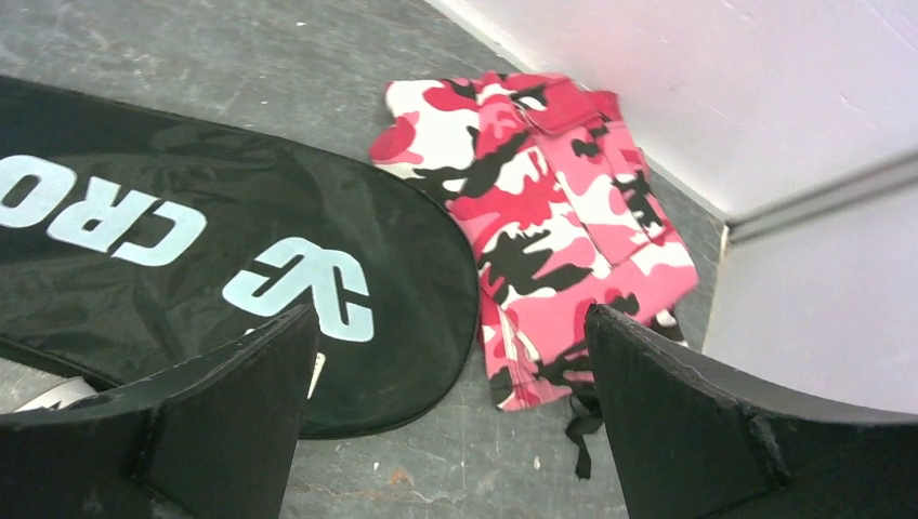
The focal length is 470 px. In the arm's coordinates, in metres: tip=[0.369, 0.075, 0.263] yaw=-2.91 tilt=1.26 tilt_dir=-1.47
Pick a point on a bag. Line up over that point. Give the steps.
Bag: pixel (186, 224)
Where the gripper would land: (339, 378)
Error right in the image: about -0.118 m
Error up in the image: about 0.104 m
Image right, in the arm's axes = (cos(yaw), sin(yaw)) = (cos(-2.91), sin(-2.91)) = (-0.973, -0.230)
Image up, in the arm's axes = (-sin(yaw), cos(yaw)) = (0.230, -0.973)
Move = error right * image right + error up * image up = -0.118 * (-0.973, -0.230) + 0.104 * (0.230, -0.973) = (0.139, -0.074) m
New position = tip + move = (0.369, 0.075) + (0.139, -0.074) = (0.508, 0.001) m
Distance to move = sqrt(0.139^2 + (-0.074)^2) = 0.157 m
Lined up before the move (within 0.02 m)? 0.157 >= 0.02, so no
